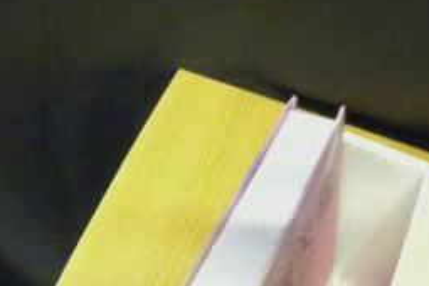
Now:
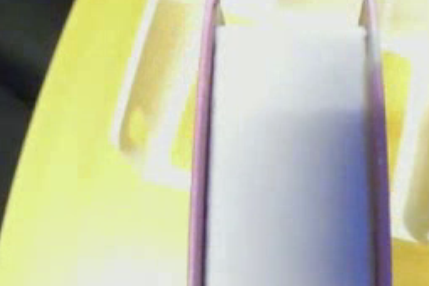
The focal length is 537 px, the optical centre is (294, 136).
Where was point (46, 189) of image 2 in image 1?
out of view
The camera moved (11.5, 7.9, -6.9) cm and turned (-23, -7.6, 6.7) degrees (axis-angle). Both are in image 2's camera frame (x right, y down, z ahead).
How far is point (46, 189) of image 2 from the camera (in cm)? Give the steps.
Same point in image 1: out of view, so can't triangulate
Depth ≈ 45.8 cm
